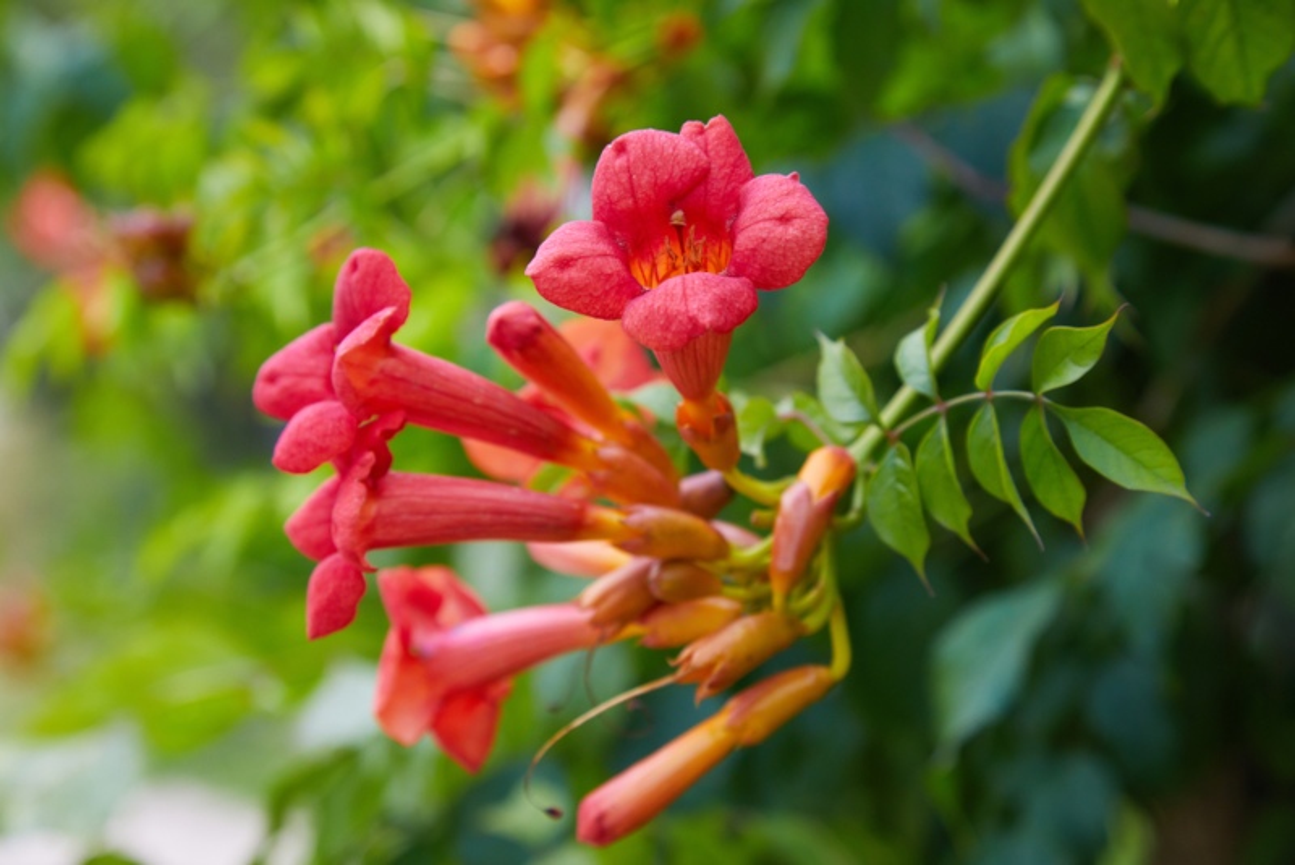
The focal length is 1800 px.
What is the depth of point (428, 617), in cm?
35.3
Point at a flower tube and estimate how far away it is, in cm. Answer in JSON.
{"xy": [696, 754], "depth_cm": 31.7}
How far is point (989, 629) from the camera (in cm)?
41.6
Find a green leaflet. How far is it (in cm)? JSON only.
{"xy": [994, 464], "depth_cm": 29.6}
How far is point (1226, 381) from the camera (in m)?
0.511
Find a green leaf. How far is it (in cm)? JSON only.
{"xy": [988, 658], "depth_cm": 40.5}
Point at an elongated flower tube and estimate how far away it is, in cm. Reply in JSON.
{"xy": [437, 515], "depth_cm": 31.0}
